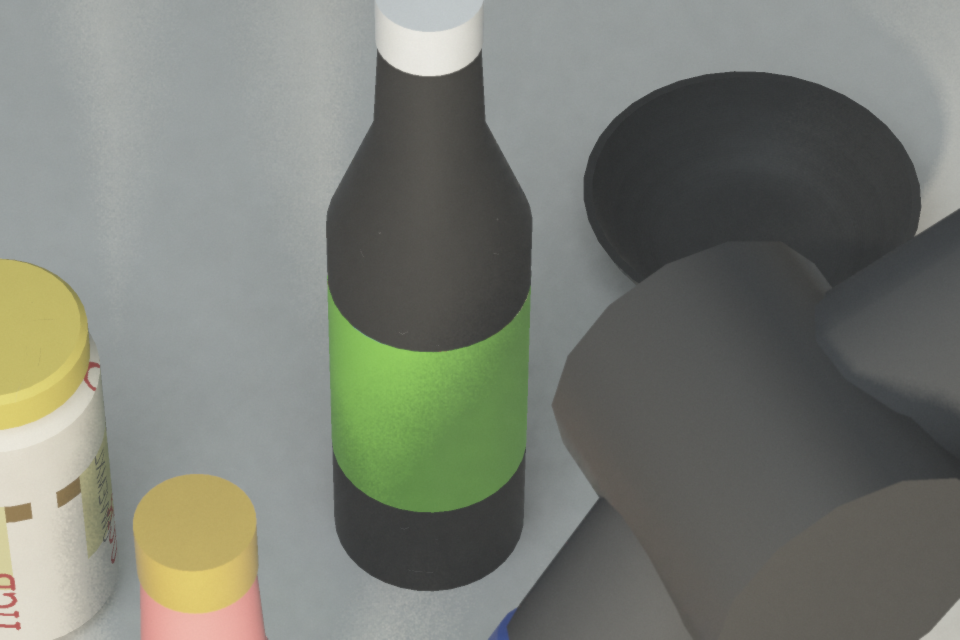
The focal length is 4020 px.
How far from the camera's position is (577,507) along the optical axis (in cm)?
127.2

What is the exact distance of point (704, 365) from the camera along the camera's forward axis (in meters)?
0.891

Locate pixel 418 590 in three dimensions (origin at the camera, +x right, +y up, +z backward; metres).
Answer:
(-0.019, -0.084, -1.250)

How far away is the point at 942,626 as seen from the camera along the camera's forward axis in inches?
48.94

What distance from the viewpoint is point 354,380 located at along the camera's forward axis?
118.7cm

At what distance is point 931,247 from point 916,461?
55 millimetres

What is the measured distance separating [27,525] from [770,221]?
0.977ft

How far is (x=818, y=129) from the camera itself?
4.444ft

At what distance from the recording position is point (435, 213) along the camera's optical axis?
1.132m

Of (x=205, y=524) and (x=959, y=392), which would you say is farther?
(x=205, y=524)

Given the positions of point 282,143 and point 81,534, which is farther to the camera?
point 282,143

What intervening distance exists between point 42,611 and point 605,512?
13.52 inches

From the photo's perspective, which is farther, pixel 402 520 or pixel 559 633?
pixel 402 520

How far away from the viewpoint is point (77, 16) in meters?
1.413

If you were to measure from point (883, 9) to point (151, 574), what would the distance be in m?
0.528

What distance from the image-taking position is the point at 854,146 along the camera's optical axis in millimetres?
1348

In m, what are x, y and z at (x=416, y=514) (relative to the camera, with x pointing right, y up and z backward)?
(-0.019, -0.059, -1.221)

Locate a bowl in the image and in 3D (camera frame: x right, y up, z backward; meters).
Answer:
[749, 175], at (0.091, 0.049, -1.360)
